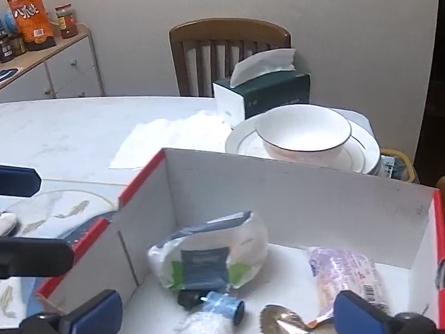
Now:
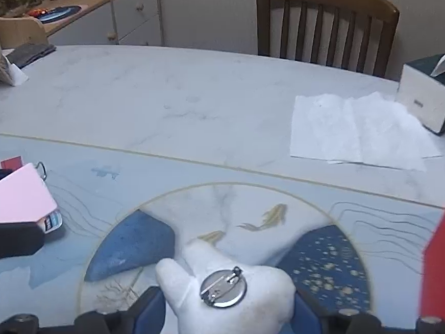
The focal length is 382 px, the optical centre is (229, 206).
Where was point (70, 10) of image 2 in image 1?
[9, 73]
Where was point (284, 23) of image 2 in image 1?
[198, 61]
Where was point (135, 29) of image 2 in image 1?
[71, 82]
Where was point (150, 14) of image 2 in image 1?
[85, 67]
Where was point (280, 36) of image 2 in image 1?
[196, 73]
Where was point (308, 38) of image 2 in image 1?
[220, 70]
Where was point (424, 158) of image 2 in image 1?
hidden
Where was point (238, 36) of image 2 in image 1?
[163, 77]
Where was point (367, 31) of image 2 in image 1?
hidden
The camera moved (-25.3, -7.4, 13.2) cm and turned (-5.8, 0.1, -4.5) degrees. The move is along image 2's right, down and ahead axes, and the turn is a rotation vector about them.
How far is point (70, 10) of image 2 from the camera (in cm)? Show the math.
Same point in image 1: (9, 73)
Lens distortion: too large to triangulate
Depth by eye: about 83.1 cm
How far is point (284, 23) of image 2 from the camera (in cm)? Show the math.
Same point in image 1: (198, 61)
Lens distortion: too large to triangulate
Depth by eye: about 114.7 cm
